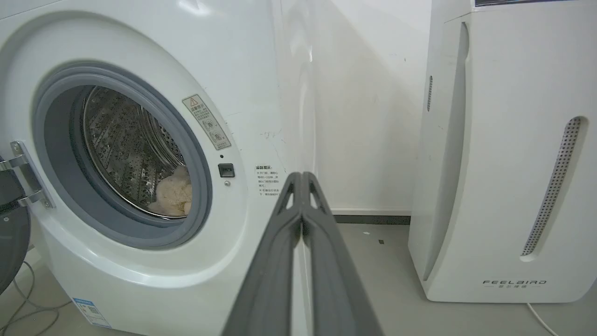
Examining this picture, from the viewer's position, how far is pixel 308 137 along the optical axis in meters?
0.564

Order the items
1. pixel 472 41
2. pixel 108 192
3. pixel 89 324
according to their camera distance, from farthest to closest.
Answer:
pixel 89 324 > pixel 108 192 > pixel 472 41

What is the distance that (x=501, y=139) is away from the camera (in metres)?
0.392

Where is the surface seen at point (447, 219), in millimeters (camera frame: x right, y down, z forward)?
(349, 123, 526)

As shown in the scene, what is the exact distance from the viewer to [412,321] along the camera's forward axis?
576 millimetres

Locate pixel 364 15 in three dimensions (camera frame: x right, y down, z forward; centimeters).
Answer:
(19.5, -44.3, 66.6)

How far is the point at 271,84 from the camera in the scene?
26.6cm

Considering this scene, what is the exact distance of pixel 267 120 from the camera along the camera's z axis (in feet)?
0.932

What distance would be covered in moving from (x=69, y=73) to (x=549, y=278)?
40.35 inches

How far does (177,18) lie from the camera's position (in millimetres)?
253

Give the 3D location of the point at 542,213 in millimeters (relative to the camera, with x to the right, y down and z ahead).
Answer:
(486, 95, 433)

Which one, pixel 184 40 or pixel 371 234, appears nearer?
pixel 184 40

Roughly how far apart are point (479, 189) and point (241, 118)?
1.499 feet

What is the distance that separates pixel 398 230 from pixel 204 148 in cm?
81.6

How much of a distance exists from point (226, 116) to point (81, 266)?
0.512 m

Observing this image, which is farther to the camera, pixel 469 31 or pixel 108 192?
pixel 108 192

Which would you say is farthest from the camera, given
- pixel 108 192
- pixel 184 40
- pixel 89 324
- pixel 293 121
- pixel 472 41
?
pixel 89 324

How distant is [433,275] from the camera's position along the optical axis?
0.573 metres

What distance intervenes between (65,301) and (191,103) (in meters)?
0.904

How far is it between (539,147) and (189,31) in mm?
574

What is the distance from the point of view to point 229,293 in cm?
43.1

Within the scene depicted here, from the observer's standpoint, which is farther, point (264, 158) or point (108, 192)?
point (108, 192)

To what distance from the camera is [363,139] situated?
810 millimetres
